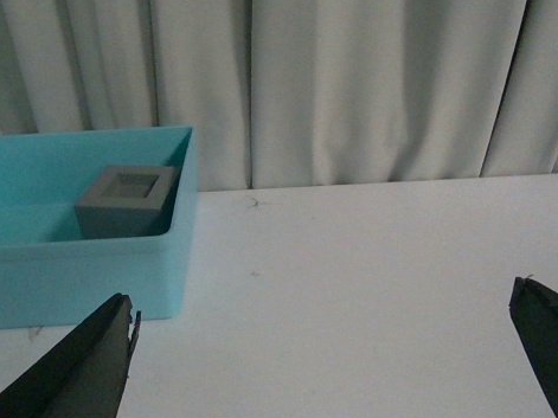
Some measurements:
The distance between the camera and the box located at (128,199) comes out to 47.4 cm.
Measured in 3D, the distance from pixel (370,276) to the box located at (128,199) is 26.3 cm.
The picture puts pixel (270,27) at a depth of 50.7 cm.
The distance between the lens and pixel (281,411) is 37.4 cm.
The nearer to the camera, of pixel (25,2) and pixel (153,264), is pixel (153,264).
The range from the camera to pixel (444,407) is 37.7 cm.
